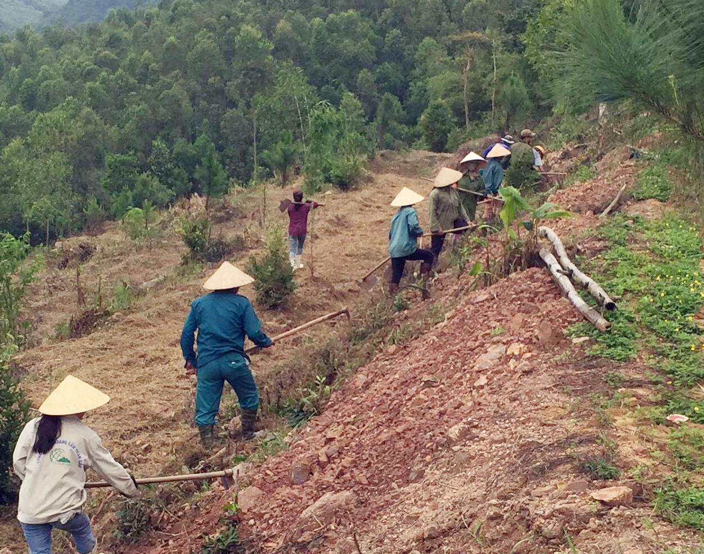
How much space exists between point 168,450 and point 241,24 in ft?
117

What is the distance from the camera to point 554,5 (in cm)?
1935

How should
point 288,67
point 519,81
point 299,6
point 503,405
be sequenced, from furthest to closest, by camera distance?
point 299,6 > point 288,67 > point 519,81 > point 503,405

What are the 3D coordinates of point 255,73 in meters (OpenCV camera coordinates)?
(-3.51, -7.22, 36.09)

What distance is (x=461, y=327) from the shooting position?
778cm

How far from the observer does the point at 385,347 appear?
8.72 meters

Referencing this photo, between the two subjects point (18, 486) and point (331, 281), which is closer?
point (18, 486)

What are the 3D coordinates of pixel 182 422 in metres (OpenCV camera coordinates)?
(-1.49, 1.27, 8.44)

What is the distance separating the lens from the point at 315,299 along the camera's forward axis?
11.9m

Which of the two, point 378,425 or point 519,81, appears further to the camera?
point 519,81

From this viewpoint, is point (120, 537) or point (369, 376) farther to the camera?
point (369, 376)

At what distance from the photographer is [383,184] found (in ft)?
68.7

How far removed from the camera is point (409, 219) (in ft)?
33.6

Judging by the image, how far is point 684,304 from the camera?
7.06 m

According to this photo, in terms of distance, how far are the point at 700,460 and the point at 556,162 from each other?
498 inches

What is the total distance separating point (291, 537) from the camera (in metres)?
5.32

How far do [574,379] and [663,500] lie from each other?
64.0 inches

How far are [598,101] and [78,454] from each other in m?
3.36

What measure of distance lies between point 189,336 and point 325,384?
1.52m

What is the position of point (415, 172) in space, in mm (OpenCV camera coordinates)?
(1385, -2296, 22622)

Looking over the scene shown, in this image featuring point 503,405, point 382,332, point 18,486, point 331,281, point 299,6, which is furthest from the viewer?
point 299,6

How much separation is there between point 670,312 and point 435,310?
245 cm

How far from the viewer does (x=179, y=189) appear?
28.7 metres
